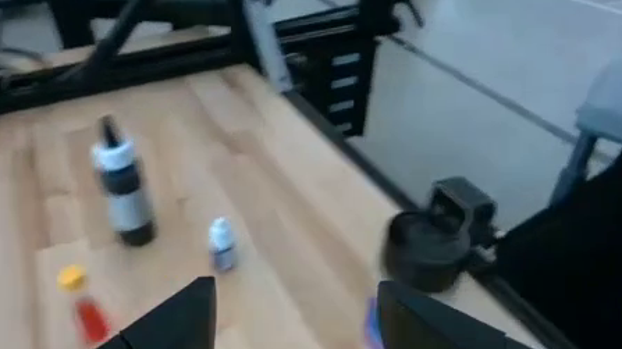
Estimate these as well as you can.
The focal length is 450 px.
Q: Which side of the dark bottle located at (125, 193), left or right from the camera's view, can a gripper come in from sideways with no risk of bumping the small bottle located at (221, 244)? Return JSON.
A: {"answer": "left"}
Q: Tapping the small bottle located at (221, 244) on its right side as the camera sees it: will that move the small bottle located at (221, 244) away from the dark bottle located at (125, 193)? Return JSON.
A: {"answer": "no"}
